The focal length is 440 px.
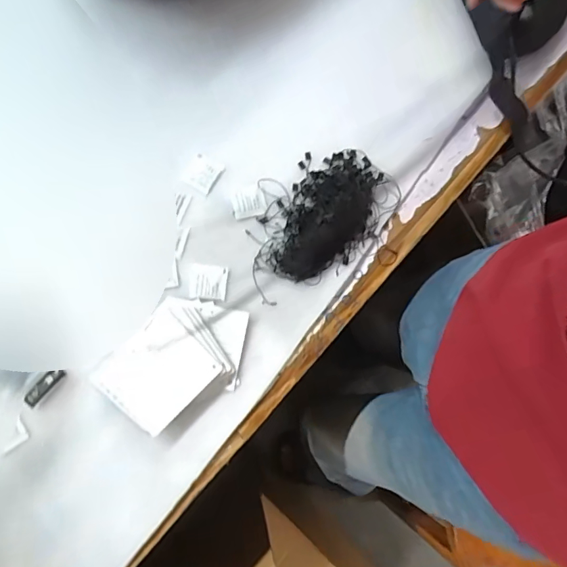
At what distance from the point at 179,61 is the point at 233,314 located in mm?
402

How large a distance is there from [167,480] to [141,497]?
0.03 metres

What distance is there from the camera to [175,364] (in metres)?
0.48

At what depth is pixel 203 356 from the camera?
482 mm

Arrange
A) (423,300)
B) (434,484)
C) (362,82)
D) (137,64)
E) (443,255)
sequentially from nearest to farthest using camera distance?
(434,484) < (423,300) < (137,64) < (362,82) < (443,255)

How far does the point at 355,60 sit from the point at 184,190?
1.241 ft

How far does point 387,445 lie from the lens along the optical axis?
1.846 ft

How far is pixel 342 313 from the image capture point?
0.53 metres

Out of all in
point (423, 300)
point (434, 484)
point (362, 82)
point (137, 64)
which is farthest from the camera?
point (362, 82)

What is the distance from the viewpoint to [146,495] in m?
0.49

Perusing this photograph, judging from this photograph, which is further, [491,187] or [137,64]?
[491,187]

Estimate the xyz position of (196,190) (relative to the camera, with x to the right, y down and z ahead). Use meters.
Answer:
(-0.108, -0.116, 0.531)

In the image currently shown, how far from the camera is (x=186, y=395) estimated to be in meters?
0.48

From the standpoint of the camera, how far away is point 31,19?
593 millimetres

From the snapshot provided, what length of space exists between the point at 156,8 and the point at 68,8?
0.13m

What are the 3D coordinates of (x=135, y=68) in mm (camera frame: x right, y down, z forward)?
(-231, -335, 650)

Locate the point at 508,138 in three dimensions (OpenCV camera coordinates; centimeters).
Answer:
(29.2, -19.0, 58.0)

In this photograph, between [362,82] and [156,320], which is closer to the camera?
[156,320]

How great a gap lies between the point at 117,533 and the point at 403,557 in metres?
0.97

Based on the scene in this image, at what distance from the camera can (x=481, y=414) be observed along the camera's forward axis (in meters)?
0.36

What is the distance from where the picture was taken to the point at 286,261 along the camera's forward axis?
1.719ft

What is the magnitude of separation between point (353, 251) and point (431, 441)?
22.5 cm

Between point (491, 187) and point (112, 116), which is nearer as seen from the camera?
point (112, 116)
